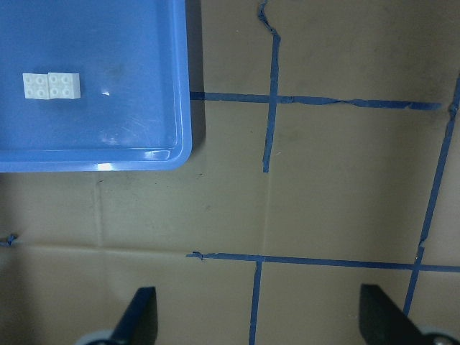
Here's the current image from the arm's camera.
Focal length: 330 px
The forward offset of the blue tray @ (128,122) from the gripper's fingertips along the approach axis is three hundred fifteen millimetres.
Viewed through the wrist-mounted camera, the white block @ (36,83) is displaced vertically from the gripper's boresight by one hundred forty-three millimetres up.
The sideways and vertical offset from the gripper's axis to the blue tray is one hundred fifty-six millimetres left and ninety-three millimetres up.
To line up with the white block @ (36,83), the gripper must shift left.
For the fingertips to be even with the white block @ (36,83), the arm must advance two hundred eighty-nine millimetres.
